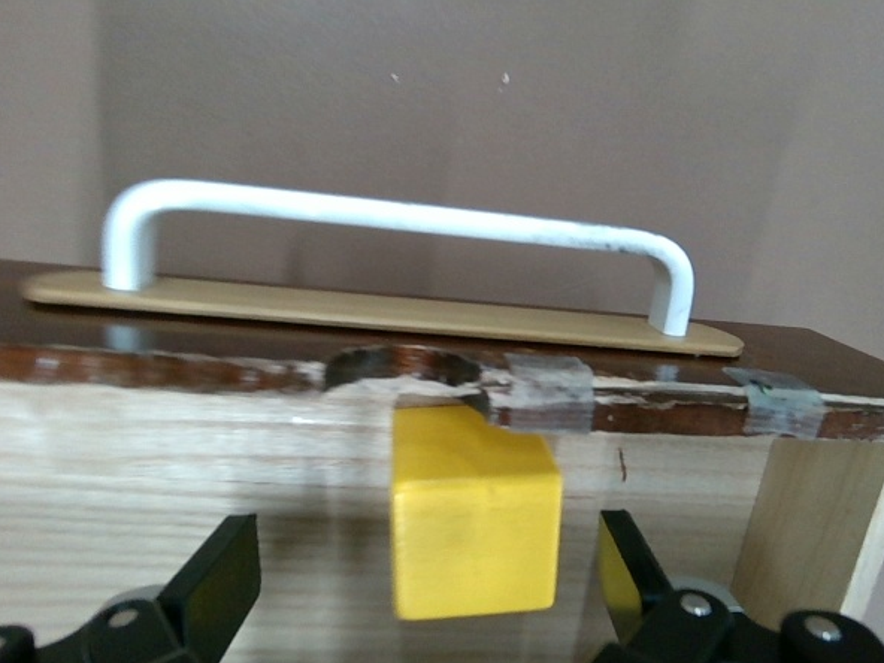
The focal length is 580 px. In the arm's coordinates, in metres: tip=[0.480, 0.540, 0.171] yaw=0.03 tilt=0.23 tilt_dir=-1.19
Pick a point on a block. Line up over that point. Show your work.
Block: pixel (474, 512)
Going straight down, the gripper lands at: (430, 521)
Error right in the picture ≈ 0.012 m
Error up in the picture ≈ 0.003 m
Picture right, in the arm's axes = (cos(yaw), sin(yaw)) = (cos(0.03), sin(0.03)) = (1.000, 0.030)
Picture up, in the arm's axes = (-sin(yaw), cos(yaw)) = (-0.030, 1.000)
Move = error right × picture right + error up × picture up = 0.012 × (1.000, 0.030) + 0.003 × (-0.030, 1.000) = (0.012, 0.003) m
New position = tip + move = (0.480, 0.540) + (0.012, 0.003) = (0.492, 0.543) m
Length of the move = √(0.012² + 0.003²) = 0.012 m
Lined up before moving (within 0.02 m)? 0.012 < 0.02, so yes
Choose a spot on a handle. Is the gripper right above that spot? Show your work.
Handle: pixel (391, 218)
Going straight down, the gripper lands at: (430, 521)
Error right in the picture ≈ -0.008 m
Error up in the picture ≈ 0.082 m
Picture right, in the arm's axes = (cos(yaw), sin(yaw)) = (cos(0.03), sin(0.03)) = (1.000, 0.030)
Picture up, in the arm's axes = (-sin(yaw), cos(yaw)) = (-0.030, 1.000)
Move = error right × picture right + error up × picture up = -0.008 × (1.000, 0.030) + 0.082 × (-0.030, 1.000) = (-0.010, 0.082) m
New position = tip + move = (0.480, 0.540) + (-0.010, 0.082) = (0.470, 0.622) m
Length of the move = √((-0.010)² + 0.082²) = 0.083 m
Lined up (within 0.02 m)? 0.083 ≥ 0.02, so no
